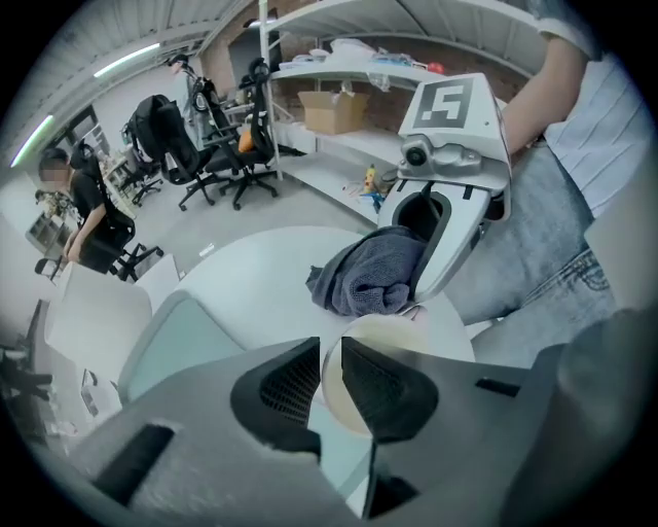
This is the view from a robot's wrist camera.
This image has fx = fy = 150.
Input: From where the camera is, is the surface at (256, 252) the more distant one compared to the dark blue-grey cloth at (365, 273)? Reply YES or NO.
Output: YES
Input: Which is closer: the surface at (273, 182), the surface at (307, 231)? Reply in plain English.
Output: Looks like the surface at (307, 231).
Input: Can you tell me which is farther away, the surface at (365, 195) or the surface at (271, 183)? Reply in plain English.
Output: That's the surface at (271, 183).
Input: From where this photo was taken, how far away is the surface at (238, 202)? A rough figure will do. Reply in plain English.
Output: 1.3 metres from the camera.
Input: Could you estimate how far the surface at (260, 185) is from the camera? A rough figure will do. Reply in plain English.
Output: It's about 1.3 metres away.
